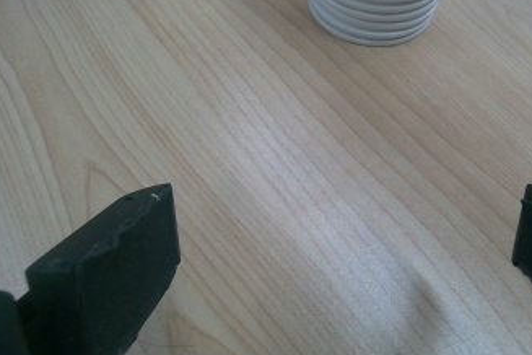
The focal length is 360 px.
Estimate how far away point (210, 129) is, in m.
0.16
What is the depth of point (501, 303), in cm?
12.6
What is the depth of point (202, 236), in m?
0.13
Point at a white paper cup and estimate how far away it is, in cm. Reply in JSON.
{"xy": [375, 12], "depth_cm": 17.0}
